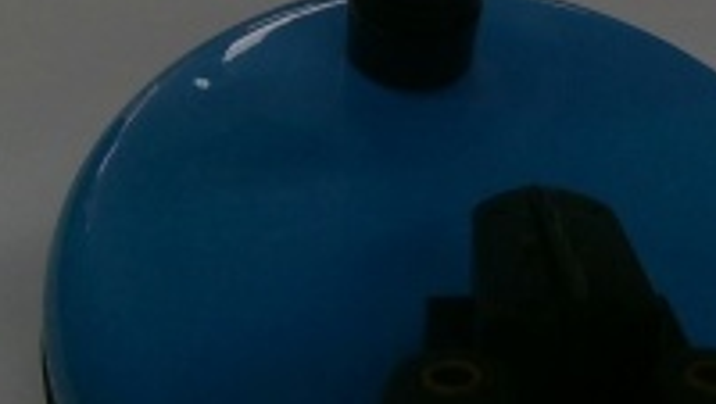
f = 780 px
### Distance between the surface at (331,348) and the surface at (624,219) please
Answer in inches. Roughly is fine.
2 in

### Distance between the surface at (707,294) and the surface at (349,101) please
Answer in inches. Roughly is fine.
3 in

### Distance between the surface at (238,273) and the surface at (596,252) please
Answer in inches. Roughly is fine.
2 in

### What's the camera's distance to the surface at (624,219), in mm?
123 mm

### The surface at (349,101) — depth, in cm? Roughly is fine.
14 cm

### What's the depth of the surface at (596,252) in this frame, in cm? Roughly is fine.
9 cm

